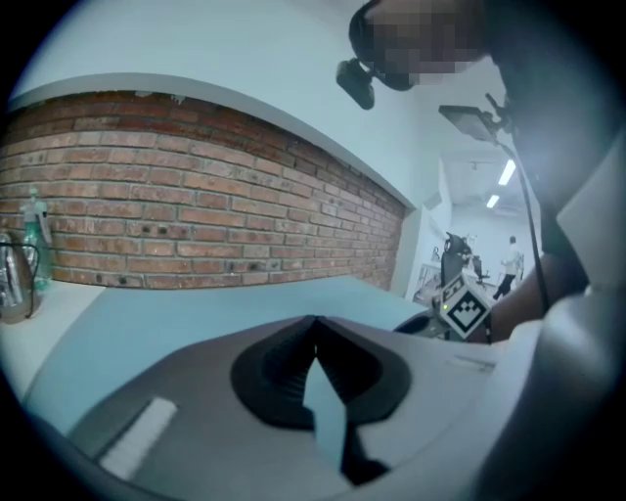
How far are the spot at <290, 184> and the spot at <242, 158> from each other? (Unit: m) Approximately 0.223 m.
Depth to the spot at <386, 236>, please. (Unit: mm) I'd estimate 1240 mm.
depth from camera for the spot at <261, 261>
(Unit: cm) That's 59.2 cm.
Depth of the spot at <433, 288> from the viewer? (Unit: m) I'd say 2.867 m.
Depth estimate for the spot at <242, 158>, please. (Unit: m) It's about 0.460 m away.
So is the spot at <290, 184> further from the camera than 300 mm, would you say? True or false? True.
